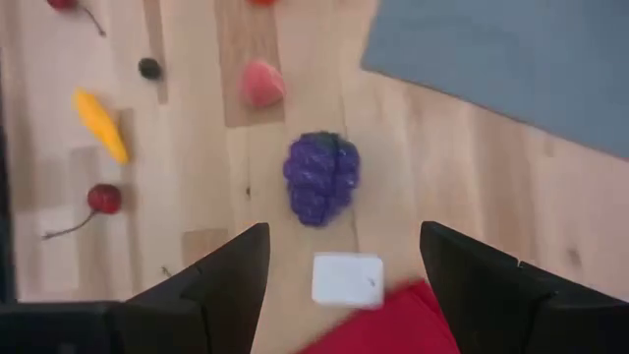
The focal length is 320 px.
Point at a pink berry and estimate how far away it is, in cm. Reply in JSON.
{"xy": [261, 84], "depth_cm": 21.3}
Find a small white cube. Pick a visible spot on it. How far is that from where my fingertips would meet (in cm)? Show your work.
Where the fingertips would meet: pixel (346, 232), depth ≈ 10.9 cm
Small white cube: pixel (346, 280), depth ≈ 22.5 cm
Ahead = object depth - fingertip depth = 22.5 - 10.9 = 11.6 cm
Right of the fingertips ≈ 1.2 cm
Down from the fingertips ≈ 5.4 cm
Distance = sqrt(ahead^2 + right^2 + down^2) = sqrt(11.6^2 + 1.2^2 + 5.4^2) = 12.9 cm
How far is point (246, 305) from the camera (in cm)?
8.0
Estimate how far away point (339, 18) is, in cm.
23.4
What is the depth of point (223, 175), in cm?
23.8
